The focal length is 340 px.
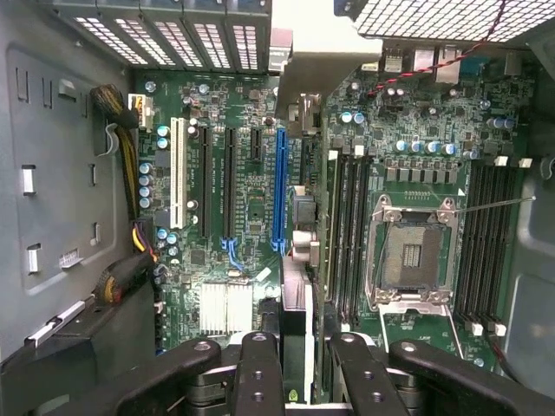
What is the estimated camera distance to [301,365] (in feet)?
0.402

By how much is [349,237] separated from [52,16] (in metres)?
0.243

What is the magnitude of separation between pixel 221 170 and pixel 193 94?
0.207 feet

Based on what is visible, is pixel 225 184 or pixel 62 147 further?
pixel 225 184

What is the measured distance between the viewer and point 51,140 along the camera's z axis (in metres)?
0.175

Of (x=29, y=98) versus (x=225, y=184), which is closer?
(x=29, y=98)

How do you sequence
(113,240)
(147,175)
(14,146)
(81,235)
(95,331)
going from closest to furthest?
1. (14,146)
2. (95,331)
3. (81,235)
4. (113,240)
5. (147,175)

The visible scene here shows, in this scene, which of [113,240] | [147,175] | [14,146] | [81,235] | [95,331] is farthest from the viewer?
[147,175]

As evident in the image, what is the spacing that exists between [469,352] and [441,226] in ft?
0.407

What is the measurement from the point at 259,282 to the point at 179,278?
0.225 ft

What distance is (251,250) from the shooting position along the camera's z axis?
0.943 feet

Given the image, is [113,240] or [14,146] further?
[113,240]

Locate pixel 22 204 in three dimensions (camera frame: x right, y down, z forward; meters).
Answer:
(-0.117, -0.003, 0.156)

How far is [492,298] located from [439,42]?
21.8cm

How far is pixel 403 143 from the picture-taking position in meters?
0.274

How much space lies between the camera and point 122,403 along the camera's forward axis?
0.255 feet

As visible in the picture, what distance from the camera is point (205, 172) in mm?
273

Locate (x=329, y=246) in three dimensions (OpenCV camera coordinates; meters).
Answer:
(0.044, 0.029, 0.286)

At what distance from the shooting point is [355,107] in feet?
0.907

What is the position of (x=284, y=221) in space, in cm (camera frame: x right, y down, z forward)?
(0.6, 0.8, 28.3)

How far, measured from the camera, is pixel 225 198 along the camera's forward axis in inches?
10.91

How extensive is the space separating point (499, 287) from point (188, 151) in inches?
11.52

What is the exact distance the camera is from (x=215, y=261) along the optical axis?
0.289 m
